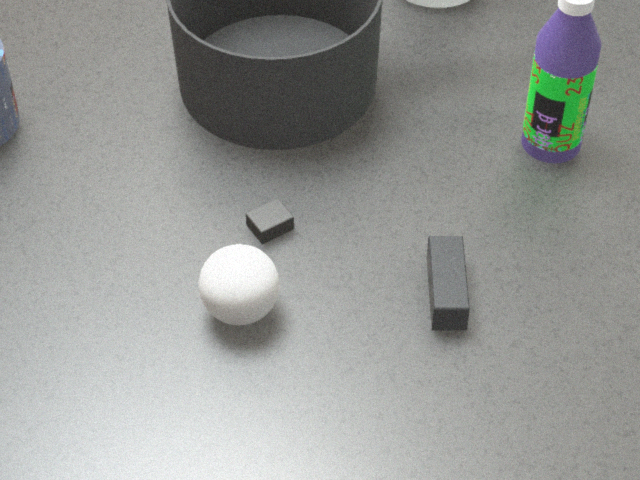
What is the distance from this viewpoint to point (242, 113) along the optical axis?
4.024 ft

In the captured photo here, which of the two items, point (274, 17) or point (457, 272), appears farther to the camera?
point (274, 17)

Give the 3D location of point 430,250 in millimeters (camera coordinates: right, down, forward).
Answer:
(94, 9, 1136)

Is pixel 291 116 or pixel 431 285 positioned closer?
pixel 431 285

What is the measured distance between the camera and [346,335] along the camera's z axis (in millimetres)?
1115

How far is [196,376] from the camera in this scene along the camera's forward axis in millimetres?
1089

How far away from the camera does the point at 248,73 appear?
1184 millimetres

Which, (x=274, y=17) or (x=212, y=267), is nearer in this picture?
(x=212, y=267)

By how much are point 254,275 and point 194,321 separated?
0.081m

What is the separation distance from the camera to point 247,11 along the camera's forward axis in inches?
53.86

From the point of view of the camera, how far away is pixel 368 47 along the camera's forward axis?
4.016 ft

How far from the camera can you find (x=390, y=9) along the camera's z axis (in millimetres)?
1390

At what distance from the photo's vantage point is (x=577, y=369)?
42.99 inches

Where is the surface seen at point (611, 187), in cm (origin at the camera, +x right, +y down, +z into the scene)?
(26.6, -4.8, 122.4)

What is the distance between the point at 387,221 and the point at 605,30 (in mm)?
347

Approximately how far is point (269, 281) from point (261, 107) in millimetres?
200

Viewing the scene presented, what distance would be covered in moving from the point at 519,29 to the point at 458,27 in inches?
2.44
